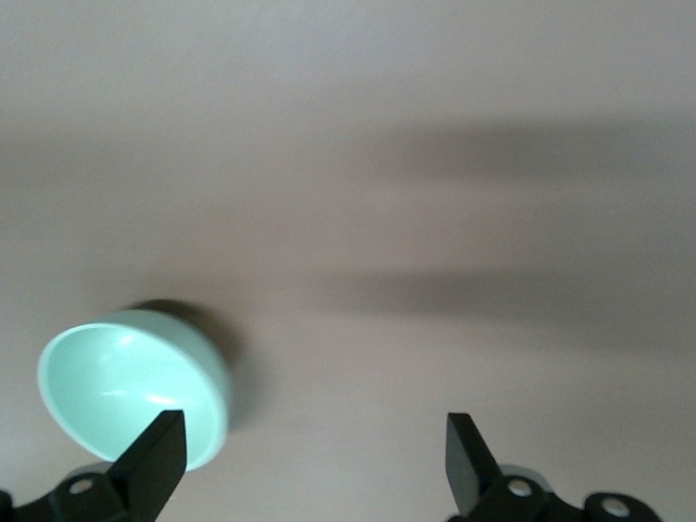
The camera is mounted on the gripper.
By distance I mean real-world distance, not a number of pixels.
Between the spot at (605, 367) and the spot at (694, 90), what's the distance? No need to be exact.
182 mm
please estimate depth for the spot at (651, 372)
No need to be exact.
305 mm
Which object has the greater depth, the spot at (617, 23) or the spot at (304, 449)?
the spot at (304, 449)
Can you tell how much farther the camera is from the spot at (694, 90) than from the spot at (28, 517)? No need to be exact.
132 mm
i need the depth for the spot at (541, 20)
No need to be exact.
230 mm
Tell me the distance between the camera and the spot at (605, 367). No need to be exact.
308 mm
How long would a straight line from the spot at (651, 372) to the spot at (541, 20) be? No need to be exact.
243 mm
